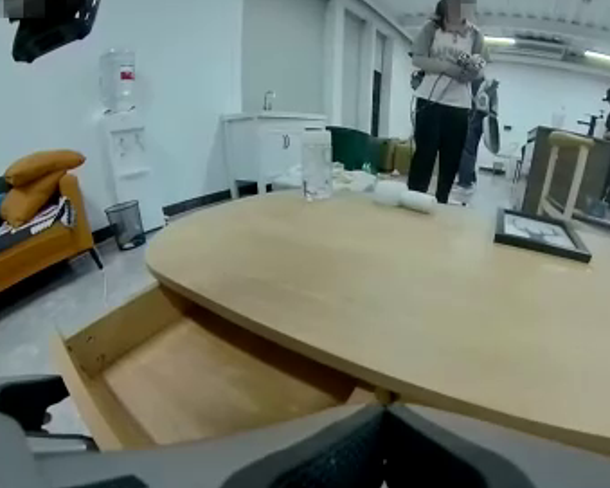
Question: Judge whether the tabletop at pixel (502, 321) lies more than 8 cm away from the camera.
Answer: yes

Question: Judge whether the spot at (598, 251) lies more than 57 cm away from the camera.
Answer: no

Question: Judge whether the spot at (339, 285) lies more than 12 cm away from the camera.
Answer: yes

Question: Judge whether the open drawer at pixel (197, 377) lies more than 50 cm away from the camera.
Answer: no

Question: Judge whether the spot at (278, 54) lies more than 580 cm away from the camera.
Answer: no

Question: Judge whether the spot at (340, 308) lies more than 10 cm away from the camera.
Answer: yes

